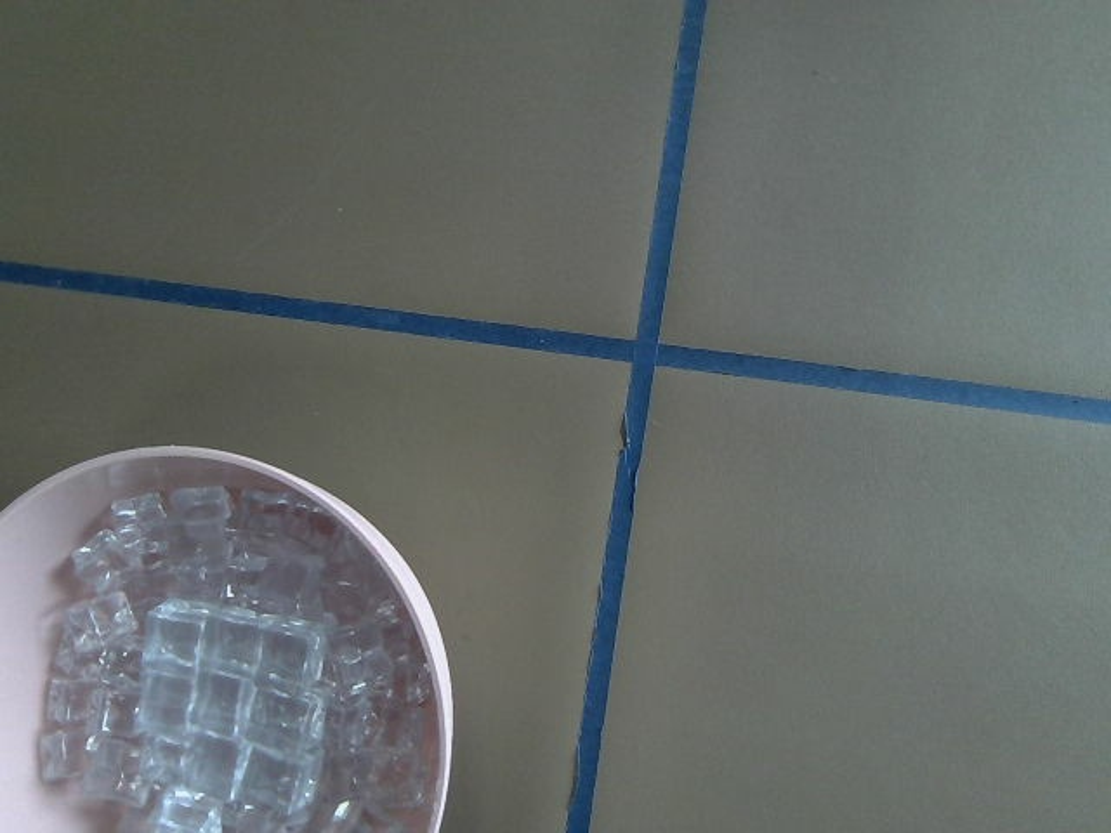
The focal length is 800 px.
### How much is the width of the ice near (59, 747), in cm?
2 cm.

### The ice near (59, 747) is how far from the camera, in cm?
33 cm.

